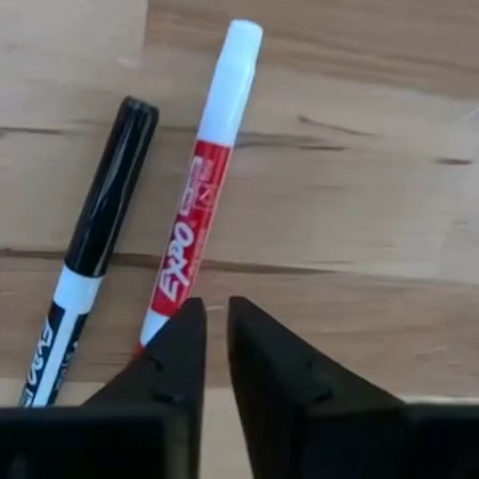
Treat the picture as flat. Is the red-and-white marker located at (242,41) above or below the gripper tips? Above
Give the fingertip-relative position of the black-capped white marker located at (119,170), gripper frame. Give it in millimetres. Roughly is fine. Left: 25 mm; up: 34 mm; forward: 13 mm
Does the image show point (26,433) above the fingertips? No
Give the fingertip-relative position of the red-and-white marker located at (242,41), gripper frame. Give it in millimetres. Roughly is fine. Right: 6 mm; up: 64 mm; forward: 21 mm
